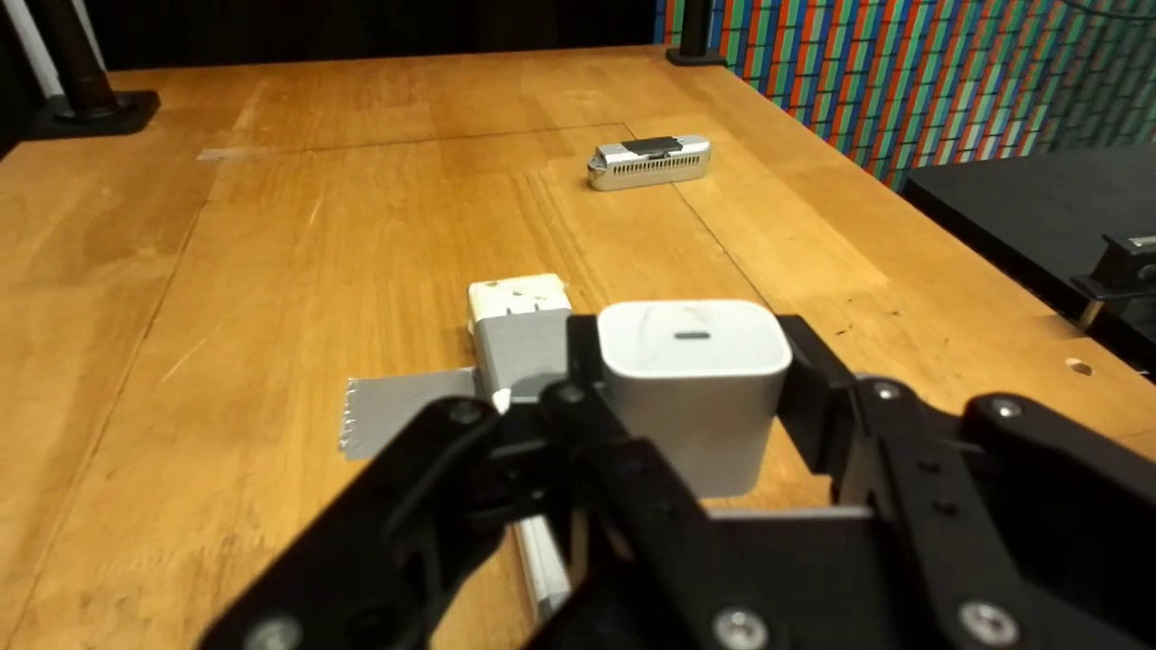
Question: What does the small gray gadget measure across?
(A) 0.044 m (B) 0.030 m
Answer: B

